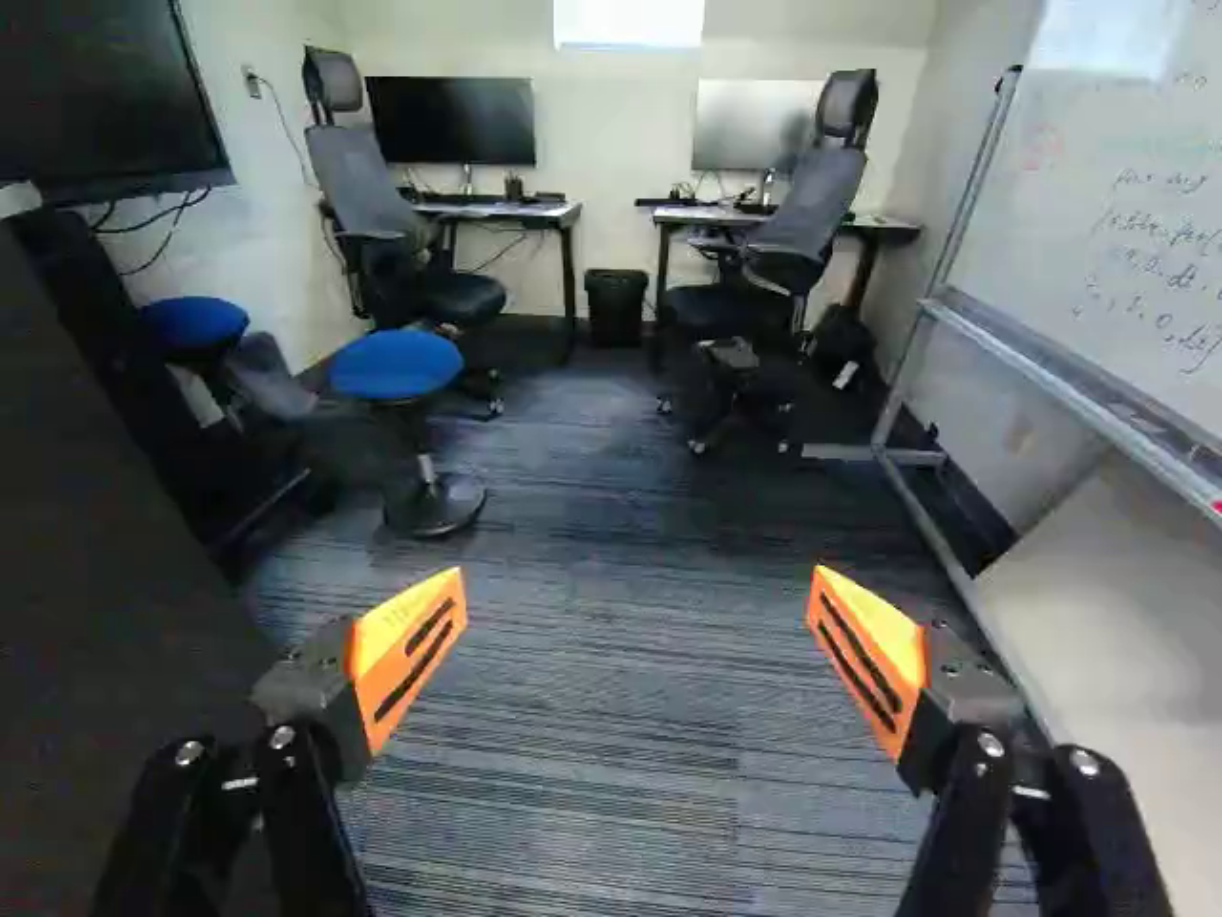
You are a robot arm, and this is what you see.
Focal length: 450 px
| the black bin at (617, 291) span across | 31.7 centimeters |
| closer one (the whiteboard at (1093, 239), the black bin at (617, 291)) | The whiteboard |
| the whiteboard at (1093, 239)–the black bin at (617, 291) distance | 207.1 centimeters |
